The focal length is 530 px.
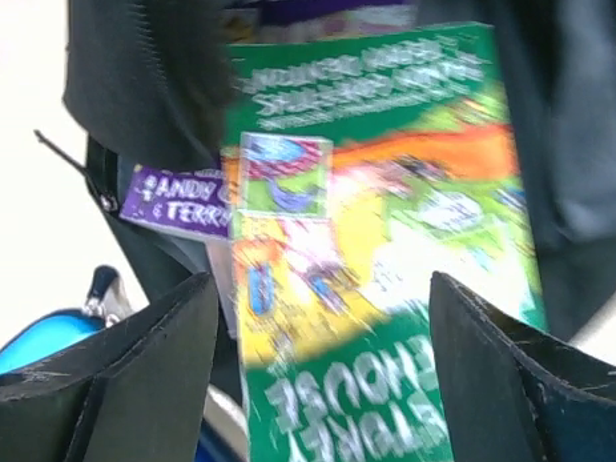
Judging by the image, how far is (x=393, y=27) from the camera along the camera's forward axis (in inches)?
11.08

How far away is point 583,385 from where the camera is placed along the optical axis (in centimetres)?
7.0

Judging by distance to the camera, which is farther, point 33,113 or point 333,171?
point 33,113

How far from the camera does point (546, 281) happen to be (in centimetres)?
23.5

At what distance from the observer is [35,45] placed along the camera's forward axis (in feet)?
1.299

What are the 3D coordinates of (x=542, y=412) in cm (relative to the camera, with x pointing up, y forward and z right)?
(-2.4, 6.9, 3.1)

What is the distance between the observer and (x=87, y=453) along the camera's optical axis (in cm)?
6.9

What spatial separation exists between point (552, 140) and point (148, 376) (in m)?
0.214

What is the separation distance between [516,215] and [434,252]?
1.60 inches

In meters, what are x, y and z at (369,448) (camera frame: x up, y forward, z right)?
(-0.092, 0.222, 0.026)

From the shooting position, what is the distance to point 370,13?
289 millimetres

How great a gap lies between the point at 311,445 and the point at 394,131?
14.5 centimetres

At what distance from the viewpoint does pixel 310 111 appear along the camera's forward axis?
0.248 meters

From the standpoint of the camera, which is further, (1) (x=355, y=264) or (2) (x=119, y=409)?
(1) (x=355, y=264)

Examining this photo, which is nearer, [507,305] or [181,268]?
[507,305]

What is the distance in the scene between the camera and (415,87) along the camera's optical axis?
24.6 centimetres

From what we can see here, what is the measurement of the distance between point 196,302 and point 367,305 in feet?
0.397
